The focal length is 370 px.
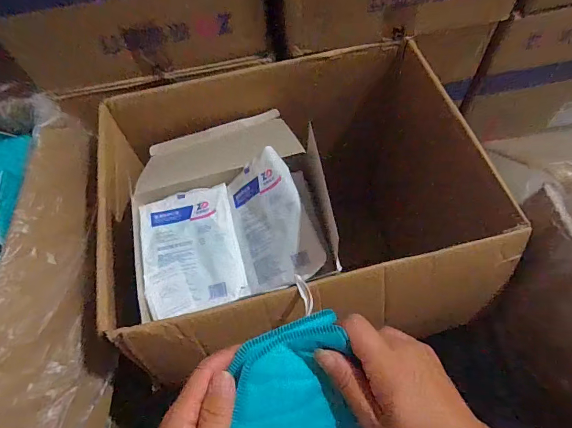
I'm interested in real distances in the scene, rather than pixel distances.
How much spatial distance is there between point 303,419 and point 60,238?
47.4cm

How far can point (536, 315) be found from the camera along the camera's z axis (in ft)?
1.664

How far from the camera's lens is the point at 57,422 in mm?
471

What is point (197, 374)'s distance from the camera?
0.251 m

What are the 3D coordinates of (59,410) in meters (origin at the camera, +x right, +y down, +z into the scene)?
(-0.291, 0.252, 0.476)

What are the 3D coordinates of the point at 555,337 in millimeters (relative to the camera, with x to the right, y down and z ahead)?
(347, 159, 479)

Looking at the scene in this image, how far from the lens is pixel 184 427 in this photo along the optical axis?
9.11 inches

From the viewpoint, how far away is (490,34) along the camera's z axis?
71.9 centimetres

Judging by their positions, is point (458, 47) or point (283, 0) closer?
point (283, 0)

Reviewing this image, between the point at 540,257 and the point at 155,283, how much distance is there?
0.523 metres

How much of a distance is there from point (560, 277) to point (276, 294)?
1.196ft

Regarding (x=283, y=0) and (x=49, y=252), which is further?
(x=283, y=0)

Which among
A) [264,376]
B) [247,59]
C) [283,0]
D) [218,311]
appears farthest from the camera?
[247,59]

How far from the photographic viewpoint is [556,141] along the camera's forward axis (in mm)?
644

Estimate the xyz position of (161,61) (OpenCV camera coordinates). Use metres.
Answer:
(-0.216, -0.266, 0.647)

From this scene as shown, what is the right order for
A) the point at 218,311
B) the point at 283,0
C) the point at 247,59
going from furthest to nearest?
the point at 247,59
the point at 283,0
the point at 218,311

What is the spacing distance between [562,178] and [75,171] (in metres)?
0.745

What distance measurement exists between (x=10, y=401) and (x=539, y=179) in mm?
739

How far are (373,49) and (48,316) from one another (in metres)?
0.676

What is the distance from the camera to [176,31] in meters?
0.621

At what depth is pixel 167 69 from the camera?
65.9cm

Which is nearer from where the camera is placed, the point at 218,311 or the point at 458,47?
the point at 218,311

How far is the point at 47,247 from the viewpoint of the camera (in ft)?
1.765
